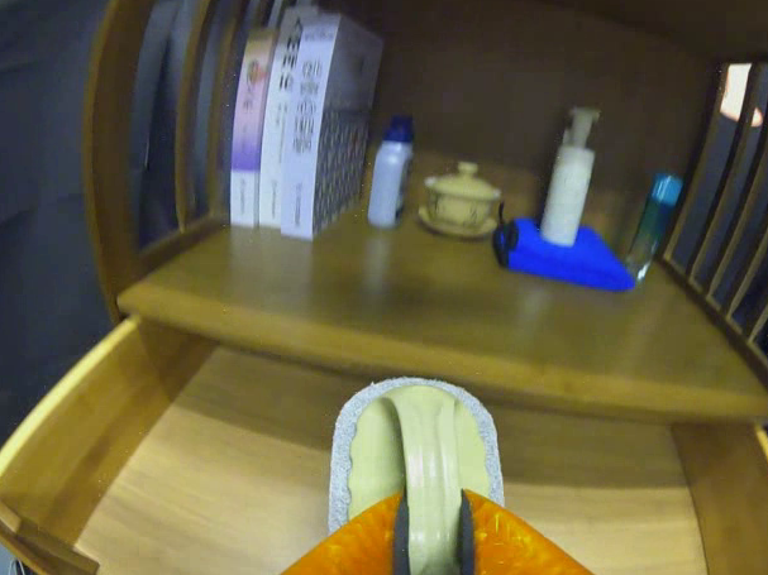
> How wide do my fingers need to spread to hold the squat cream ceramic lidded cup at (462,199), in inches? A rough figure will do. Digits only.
3
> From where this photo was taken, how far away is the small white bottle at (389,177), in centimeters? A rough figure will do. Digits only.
39
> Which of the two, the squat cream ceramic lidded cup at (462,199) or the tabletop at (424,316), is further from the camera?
squat cream ceramic lidded cup
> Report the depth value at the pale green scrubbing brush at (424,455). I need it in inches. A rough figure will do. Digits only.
6
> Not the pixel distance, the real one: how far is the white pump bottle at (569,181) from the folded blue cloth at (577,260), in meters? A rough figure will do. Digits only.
0.11
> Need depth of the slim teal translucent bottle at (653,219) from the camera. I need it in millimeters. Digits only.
415
